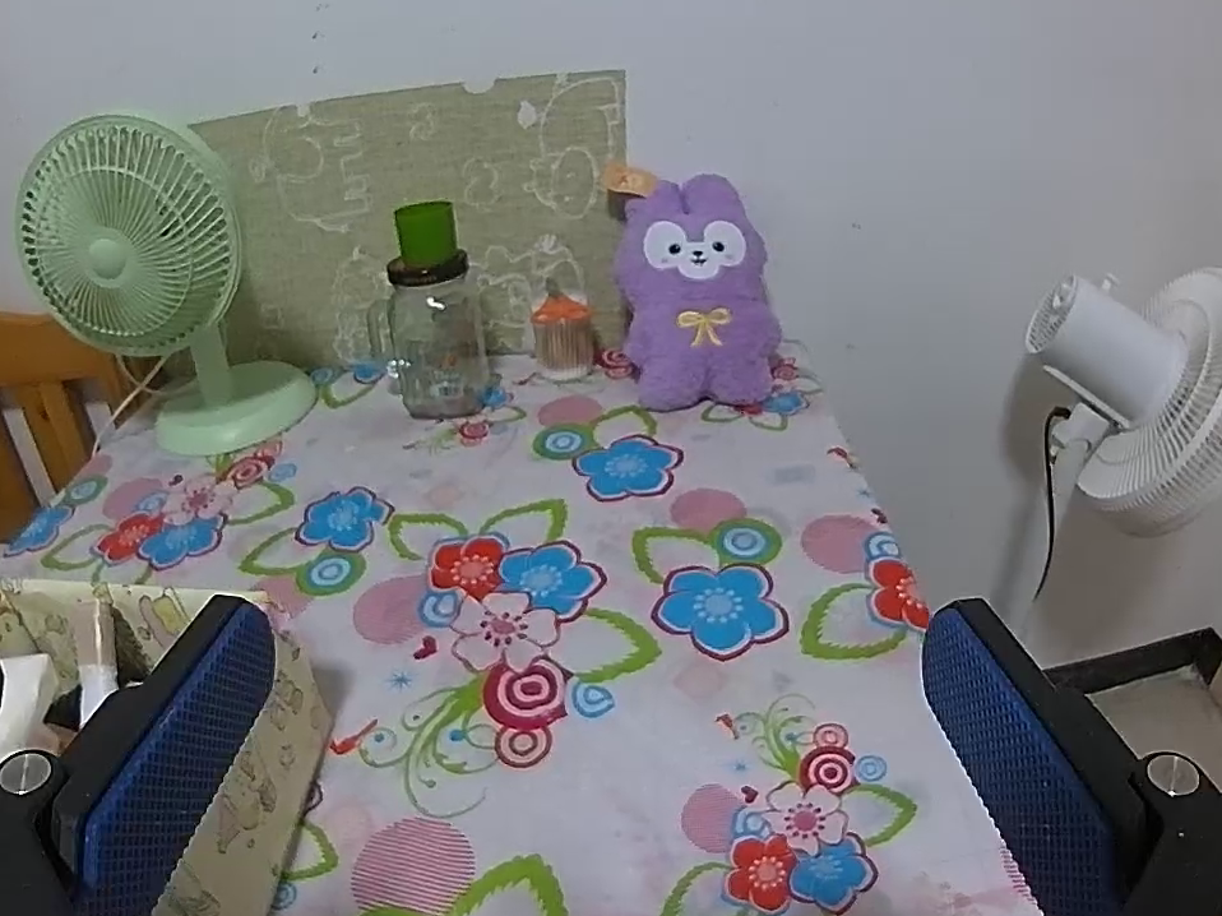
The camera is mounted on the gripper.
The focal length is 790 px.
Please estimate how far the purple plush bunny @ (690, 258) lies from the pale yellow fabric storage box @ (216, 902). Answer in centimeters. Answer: 59.5 cm.
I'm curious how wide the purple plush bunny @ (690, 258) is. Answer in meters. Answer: 0.122 m.
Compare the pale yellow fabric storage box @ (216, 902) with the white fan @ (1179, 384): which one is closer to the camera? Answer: The pale yellow fabric storage box.
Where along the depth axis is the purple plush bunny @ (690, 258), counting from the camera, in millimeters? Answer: 682 mm.
